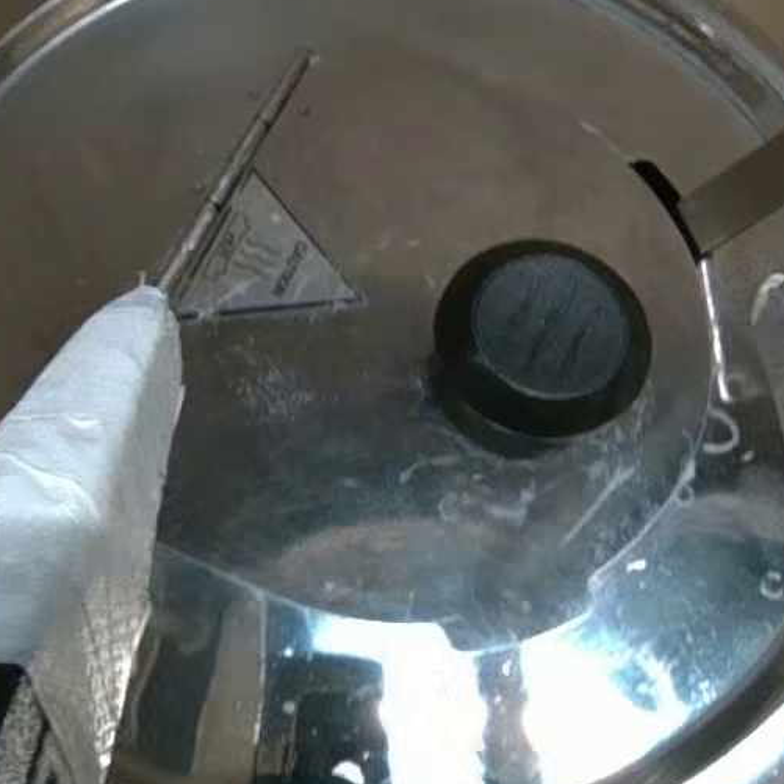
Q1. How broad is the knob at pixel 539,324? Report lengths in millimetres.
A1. roughly 43 mm

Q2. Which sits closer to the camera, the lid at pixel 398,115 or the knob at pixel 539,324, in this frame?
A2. the knob

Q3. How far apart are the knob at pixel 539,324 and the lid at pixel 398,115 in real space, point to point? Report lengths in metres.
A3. roughly 0.073 m

